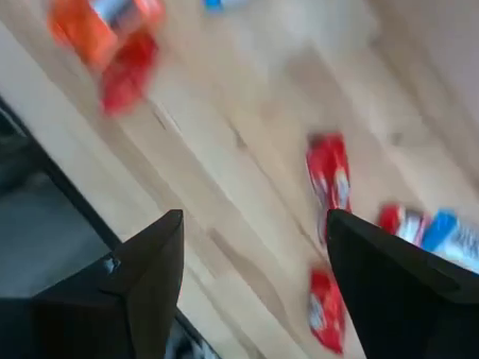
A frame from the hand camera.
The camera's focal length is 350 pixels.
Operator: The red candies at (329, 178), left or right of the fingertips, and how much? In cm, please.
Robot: 6.4 to the right
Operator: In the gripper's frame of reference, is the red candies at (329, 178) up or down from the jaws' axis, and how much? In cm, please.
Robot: 4.4 down
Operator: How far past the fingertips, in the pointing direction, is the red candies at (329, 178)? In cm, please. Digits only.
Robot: 15.0
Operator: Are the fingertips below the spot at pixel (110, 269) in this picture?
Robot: no
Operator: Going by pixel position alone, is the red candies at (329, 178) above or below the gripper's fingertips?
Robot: above
